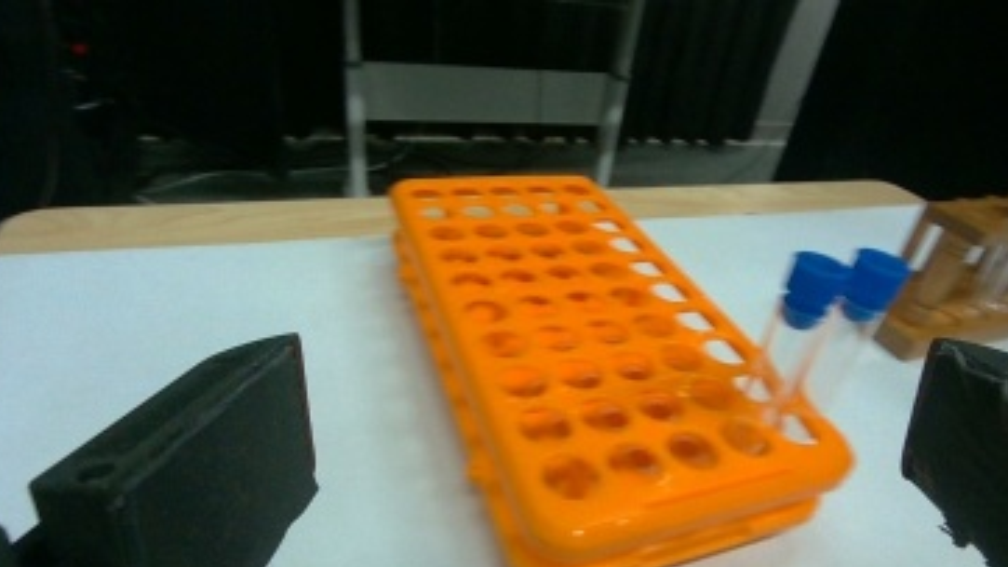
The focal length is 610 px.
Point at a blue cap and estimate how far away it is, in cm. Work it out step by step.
Pixel: (880, 272)
Endpoints: (862, 318), (886, 256)
Span in pixels = sqrt((886 - 862)^2 + (318 - 256)^2) = 66 px
Real span: about 2.0 cm
Distance from the camera = focal length * real span / span in pixels = 610 * 2.0 / 66 = 18.5 cm
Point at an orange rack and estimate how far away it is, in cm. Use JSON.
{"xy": [635, 473], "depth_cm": 19.4}
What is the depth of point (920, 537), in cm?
25.0
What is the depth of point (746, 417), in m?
0.22
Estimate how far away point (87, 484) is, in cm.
5.4
